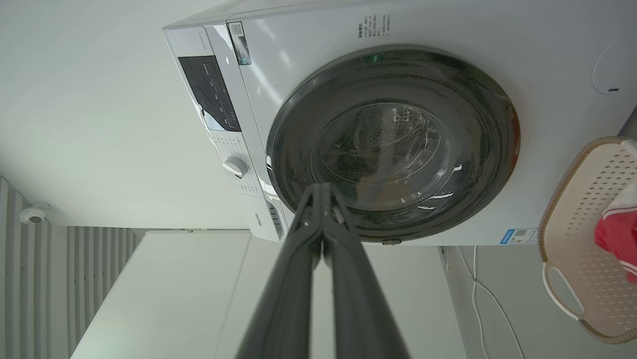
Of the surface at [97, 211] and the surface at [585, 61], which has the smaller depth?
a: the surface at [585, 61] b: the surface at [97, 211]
a: the surface at [585, 61]
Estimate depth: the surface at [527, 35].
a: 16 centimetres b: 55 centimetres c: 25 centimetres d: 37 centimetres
d: 37 centimetres
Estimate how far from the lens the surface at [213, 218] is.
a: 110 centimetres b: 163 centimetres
b: 163 centimetres
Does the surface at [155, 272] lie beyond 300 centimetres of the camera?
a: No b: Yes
a: No
